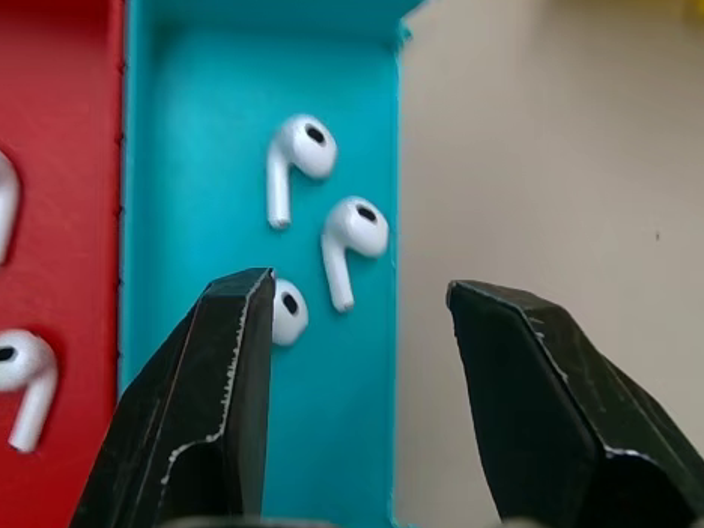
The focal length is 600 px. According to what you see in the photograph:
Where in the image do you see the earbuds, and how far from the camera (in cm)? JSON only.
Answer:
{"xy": [333, 215], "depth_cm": 16.8}

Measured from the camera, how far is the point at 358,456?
17.1 cm

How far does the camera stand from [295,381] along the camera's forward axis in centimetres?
16.9

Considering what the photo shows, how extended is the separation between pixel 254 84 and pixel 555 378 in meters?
0.126

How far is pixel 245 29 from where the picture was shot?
0.540 ft

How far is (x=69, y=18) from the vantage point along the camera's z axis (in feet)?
0.495

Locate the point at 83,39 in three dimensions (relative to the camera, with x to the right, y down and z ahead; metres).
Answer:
(-0.072, -0.060, 0.156)

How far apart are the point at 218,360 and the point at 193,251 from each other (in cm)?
9.9

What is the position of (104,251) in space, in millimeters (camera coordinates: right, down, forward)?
(-67, -3, 158)

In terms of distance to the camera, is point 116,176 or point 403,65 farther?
point 403,65

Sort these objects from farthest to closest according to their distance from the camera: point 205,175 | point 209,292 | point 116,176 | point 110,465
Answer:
point 205,175 > point 116,176 > point 209,292 > point 110,465

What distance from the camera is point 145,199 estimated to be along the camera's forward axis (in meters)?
0.151

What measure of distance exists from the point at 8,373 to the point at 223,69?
0.097 m

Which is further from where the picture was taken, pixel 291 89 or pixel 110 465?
pixel 291 89

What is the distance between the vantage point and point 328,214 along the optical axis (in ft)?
0.565

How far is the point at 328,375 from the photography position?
171mm

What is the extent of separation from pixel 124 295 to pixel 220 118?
0.059 m

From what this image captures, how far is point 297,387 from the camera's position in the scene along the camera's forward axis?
0.553 feet
